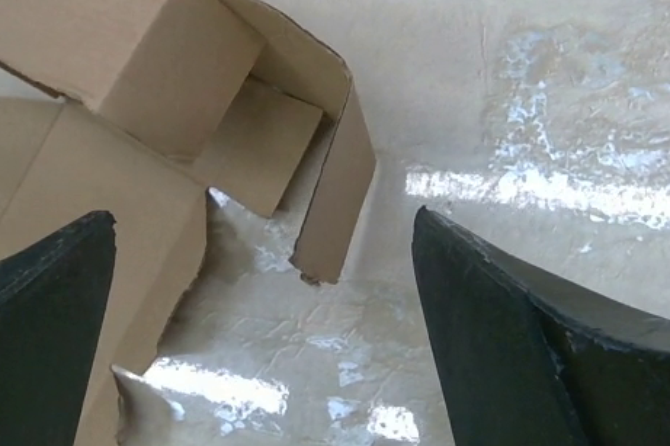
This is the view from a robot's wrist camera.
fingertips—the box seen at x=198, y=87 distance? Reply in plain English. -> Measured at the fingertips, my distance to the box seen at x=198, y=87 is 7.4 centimetres.
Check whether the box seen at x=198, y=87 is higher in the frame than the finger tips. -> Yes.
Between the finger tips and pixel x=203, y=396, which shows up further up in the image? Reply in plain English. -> In the image, the finger tips appear further up.
